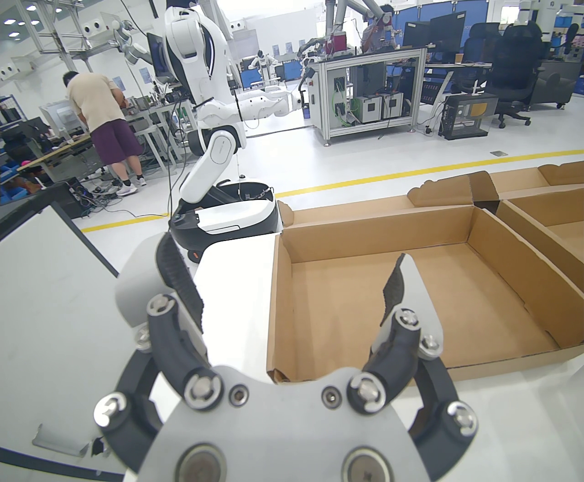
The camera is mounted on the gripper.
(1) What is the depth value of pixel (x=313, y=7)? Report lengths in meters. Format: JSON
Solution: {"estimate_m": 3.82}
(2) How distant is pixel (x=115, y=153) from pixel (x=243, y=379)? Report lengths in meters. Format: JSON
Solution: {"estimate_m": 3.23}
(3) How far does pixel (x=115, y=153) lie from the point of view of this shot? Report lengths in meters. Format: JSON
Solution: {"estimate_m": 2.41}
